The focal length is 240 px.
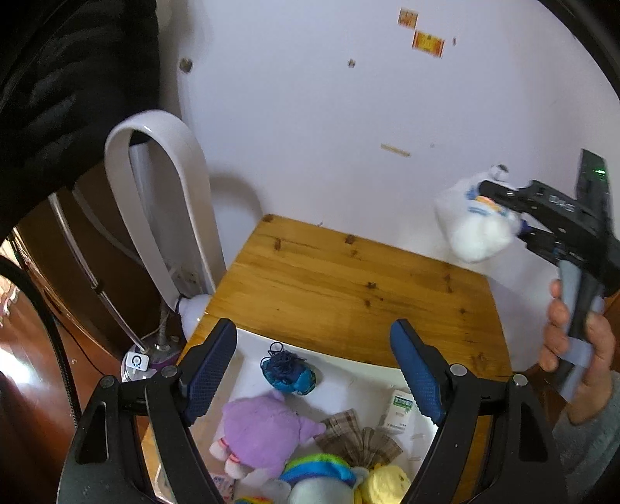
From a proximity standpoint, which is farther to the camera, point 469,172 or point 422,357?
point 469,172

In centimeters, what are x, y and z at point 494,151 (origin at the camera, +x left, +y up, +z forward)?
(-35.5, 20.9, 32.0)

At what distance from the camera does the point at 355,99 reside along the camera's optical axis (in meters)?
0.350

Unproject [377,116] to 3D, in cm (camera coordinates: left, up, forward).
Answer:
(-12.2, 26.2, 36.5)

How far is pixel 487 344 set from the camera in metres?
0.373

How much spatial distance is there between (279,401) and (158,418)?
0.238 metres

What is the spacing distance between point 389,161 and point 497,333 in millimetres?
445

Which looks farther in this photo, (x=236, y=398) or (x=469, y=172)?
(x=469, y=172)

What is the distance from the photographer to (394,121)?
0.364 meters

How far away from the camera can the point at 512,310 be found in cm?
48.5

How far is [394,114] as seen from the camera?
35.7 cm

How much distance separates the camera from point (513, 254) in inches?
16.10

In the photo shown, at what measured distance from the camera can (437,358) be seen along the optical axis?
92mm

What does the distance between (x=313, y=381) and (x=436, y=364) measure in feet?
0.750

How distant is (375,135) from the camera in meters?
0.387

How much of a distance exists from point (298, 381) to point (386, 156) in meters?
0.407

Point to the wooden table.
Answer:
(348, 278)
